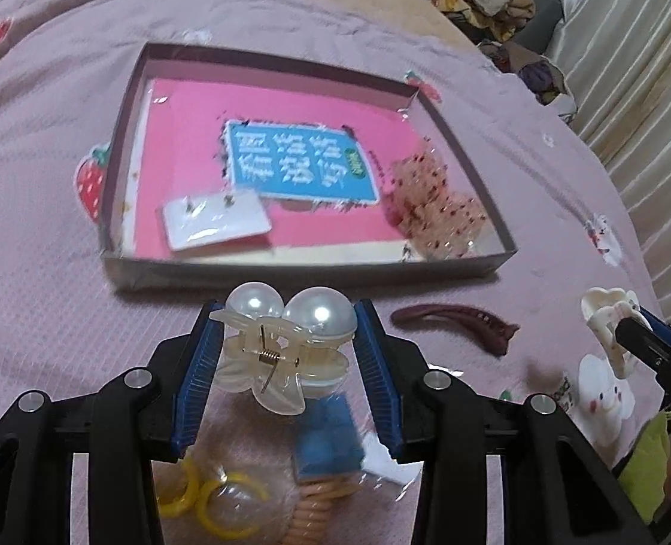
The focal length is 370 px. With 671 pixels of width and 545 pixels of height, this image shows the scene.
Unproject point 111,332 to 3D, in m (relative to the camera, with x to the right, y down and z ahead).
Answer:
(-0.118, 0.036, 0.171)

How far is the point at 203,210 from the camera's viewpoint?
22.1cm

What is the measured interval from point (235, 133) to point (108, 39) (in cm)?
19.4

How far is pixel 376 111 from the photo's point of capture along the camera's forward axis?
14.96 inches

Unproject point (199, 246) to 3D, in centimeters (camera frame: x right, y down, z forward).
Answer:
(-8.3, -1.5, 21.5)

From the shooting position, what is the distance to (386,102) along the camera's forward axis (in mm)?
386

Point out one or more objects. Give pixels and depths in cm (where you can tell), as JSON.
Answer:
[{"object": "blue packet", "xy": [328, 438], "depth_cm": 17.0}, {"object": "orange spiral hair tie", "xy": [298, 540]}, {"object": "dark red hair clip", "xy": [460, 317], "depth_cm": 25.6}, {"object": "white earring card", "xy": [215, 220], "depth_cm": 21.9}, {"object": "shallow box", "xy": [304, 268], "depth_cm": 20.3}, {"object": "spotted mesh bow", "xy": [436, 205]}]

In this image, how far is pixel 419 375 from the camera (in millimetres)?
85

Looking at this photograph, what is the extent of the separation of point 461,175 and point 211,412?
0.993ft

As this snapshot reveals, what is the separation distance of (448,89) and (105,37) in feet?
1.54

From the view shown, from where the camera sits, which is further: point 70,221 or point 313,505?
point 70,221

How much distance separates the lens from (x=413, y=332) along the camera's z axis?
0.25 metres

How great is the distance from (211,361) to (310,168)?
218mm

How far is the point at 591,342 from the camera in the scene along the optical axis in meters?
0.33

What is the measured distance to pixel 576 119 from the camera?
56.12 inches

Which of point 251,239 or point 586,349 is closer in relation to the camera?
point 251,239

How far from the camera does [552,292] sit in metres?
0.34

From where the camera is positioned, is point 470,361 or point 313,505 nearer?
point 313,505
